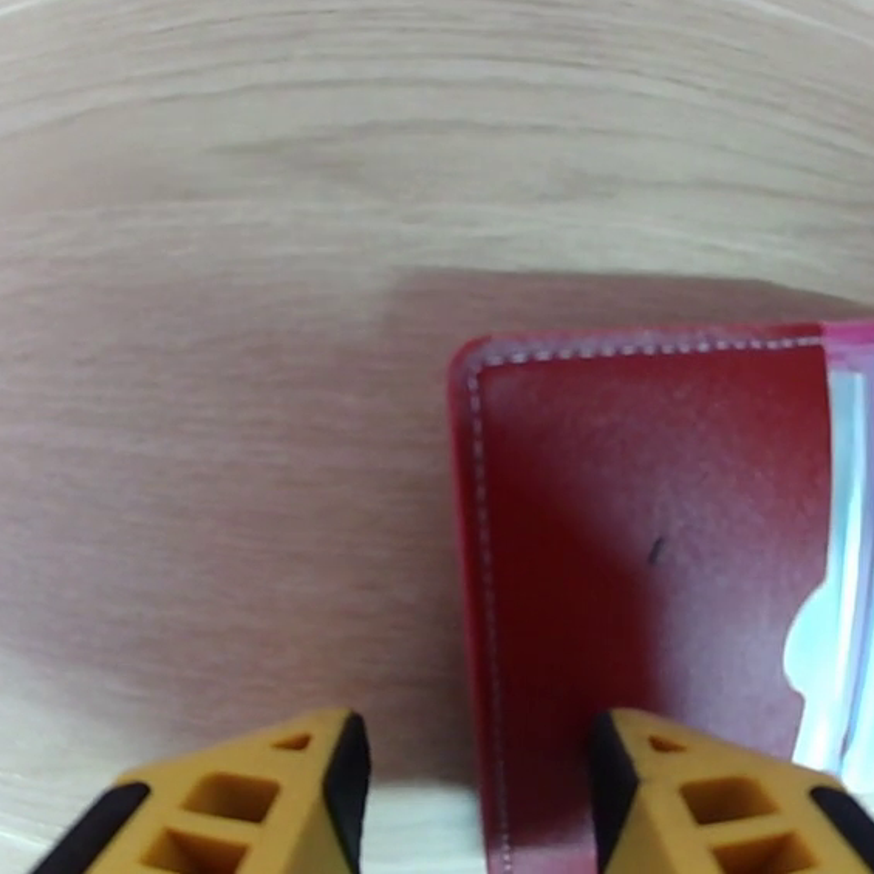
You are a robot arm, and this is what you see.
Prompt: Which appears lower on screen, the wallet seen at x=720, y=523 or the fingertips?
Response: the fingertips

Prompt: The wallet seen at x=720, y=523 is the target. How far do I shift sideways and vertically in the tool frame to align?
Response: right 1.4 inches, up 1.1 inches

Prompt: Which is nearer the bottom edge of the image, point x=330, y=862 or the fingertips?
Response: point x=330, y=862

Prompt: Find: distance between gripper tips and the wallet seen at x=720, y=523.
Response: about 1.9 inches

